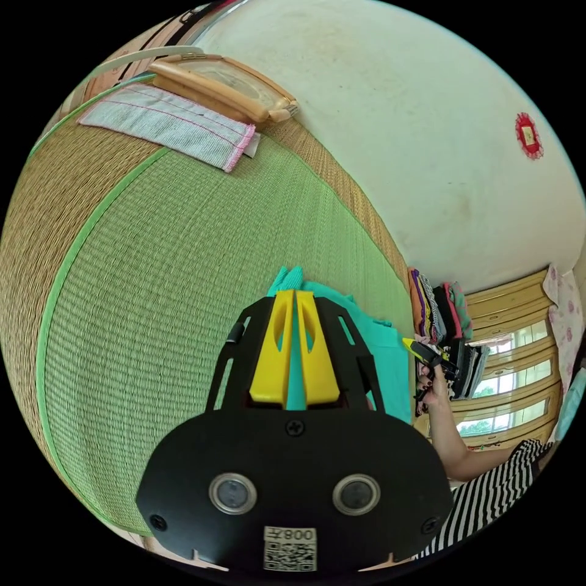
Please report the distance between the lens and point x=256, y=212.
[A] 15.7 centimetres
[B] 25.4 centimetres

[B]

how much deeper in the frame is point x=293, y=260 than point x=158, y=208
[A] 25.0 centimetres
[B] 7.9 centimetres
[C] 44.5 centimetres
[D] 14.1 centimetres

[D]

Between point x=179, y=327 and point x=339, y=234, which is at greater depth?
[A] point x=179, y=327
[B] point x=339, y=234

[B]

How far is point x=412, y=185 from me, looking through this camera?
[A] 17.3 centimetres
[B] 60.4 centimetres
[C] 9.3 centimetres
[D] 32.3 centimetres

[B]

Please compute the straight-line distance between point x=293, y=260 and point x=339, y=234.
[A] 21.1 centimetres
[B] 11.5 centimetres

[A]

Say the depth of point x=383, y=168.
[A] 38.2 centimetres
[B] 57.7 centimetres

[B]

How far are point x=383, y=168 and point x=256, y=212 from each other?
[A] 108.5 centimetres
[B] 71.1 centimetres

[B]

